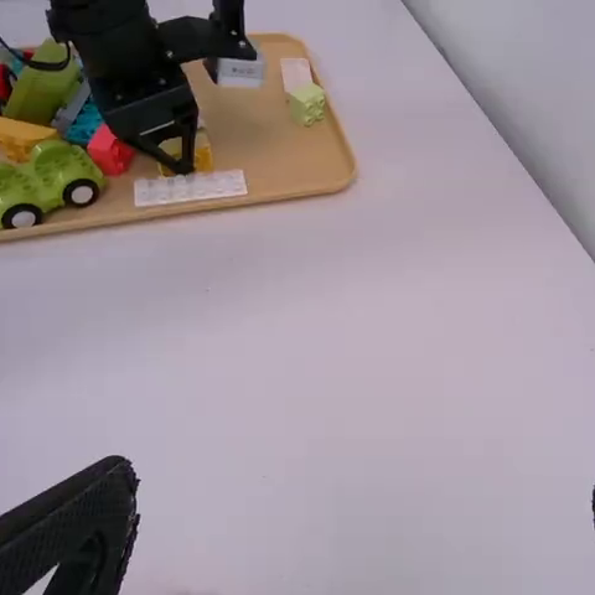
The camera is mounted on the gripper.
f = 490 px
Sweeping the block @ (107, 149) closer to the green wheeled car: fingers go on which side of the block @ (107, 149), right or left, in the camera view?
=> Right.
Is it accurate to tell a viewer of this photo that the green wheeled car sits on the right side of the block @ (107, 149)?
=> No.
